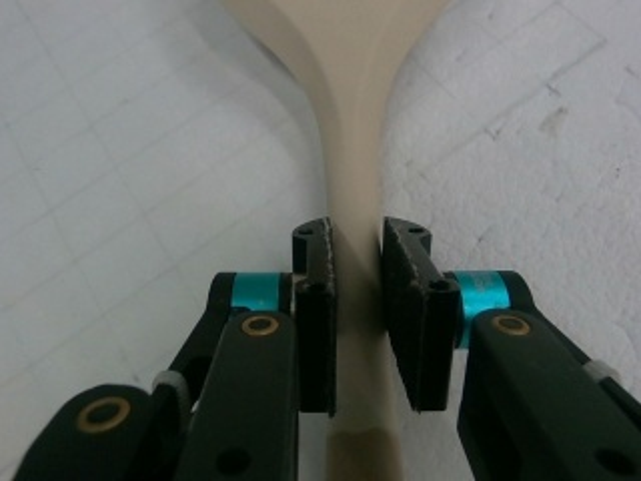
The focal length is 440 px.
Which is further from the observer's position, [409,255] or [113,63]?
[113,63]

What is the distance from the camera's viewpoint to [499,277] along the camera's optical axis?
0.253ft

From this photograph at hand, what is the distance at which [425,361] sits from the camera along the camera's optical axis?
7.2 cm

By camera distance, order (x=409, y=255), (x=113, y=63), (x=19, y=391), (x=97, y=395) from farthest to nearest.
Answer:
(x=113, y=63)
(x=19, y=391)
(x=409, y=255)
(x=97, y=395)

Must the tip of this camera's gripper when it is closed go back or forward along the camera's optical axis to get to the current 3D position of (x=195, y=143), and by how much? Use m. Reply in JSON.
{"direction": "forward", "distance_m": 0.021}

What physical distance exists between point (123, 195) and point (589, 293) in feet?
0.43

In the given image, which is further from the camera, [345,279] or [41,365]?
[41,365]

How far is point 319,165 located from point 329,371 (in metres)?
0.07

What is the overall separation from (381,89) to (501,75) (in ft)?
0.16

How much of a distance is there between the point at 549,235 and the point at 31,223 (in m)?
0.15

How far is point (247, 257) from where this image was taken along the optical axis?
120mm

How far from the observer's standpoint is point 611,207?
11.5cm

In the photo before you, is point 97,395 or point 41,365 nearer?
point 97,395

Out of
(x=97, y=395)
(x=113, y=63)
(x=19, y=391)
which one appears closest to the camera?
(x=97, y=395)

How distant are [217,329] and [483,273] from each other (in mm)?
48

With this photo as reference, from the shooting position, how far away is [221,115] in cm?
13.6

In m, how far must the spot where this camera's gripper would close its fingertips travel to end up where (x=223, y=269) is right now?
0.03

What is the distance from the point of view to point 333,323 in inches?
2.91

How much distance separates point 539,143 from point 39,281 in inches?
5.83

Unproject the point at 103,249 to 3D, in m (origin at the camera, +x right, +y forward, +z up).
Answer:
(-0.063, 0.125, -0.003)

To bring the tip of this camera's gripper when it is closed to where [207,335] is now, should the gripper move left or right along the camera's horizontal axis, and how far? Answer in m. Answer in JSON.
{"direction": "left", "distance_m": 0.025}

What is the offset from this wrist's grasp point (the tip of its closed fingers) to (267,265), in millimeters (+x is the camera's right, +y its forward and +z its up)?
(-21, 6, 0)

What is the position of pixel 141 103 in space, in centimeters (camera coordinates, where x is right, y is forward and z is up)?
(-5.8, 14.0, 4.5)

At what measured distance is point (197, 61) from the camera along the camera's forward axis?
0.14 metres

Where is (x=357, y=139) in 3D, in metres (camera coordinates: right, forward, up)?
(0.008, 0.100, 0.023)

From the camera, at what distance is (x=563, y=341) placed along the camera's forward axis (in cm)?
7.0

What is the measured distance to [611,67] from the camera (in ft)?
0.42
